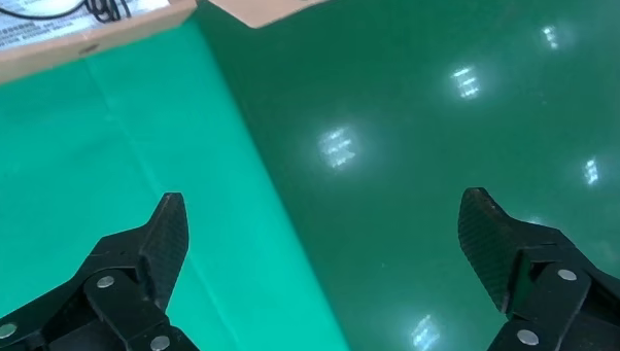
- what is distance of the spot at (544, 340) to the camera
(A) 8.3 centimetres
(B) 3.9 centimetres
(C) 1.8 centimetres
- A
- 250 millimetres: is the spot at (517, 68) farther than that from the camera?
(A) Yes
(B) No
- A
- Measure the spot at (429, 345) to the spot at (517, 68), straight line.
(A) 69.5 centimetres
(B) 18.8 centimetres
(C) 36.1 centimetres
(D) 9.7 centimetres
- C
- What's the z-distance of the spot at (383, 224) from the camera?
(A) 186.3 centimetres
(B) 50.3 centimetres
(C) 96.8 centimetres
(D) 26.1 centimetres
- B
